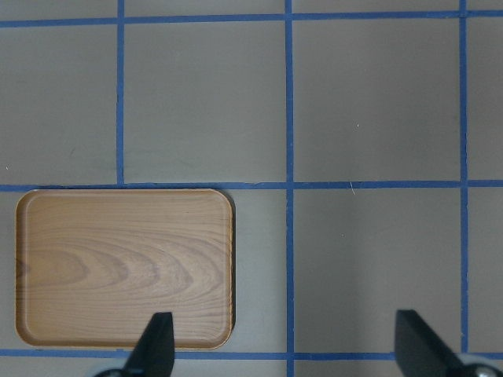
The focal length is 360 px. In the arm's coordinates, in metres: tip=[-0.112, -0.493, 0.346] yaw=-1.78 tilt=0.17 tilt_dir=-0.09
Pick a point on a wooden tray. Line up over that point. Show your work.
Wooden tray: pixel (107, 258)
Where the gripper would land: (270, 245)
Error right in the picture: about -0.233 m
Error up in the picture: about -0.016 m
Picture right, in the arm's axes = (cos(yaw), sin(yaw)) = (cos(-1.78), sin(-1.78)) = (-0.208, -0.978)
Picture up, in the arm's axes = (-sin(yaw), cos(yaw)) = (0.978, -0.208)
Move = error right * picture right + error up * picture up = -0.233 * (-0.208, -0.978) + (-0.016) * (0.978, -0.208) = (0.033, 0.231) m
Goal = tip + move = (-0.112, -0.493) + (0.033, 0.231) = (-0.079, -0.262) m
Distance to move = sqrt(0.033^2 + 0.231^2) = 0.233 m
Lined up before the move (within 0.02 m)? 0.233 >= 0.02, so no
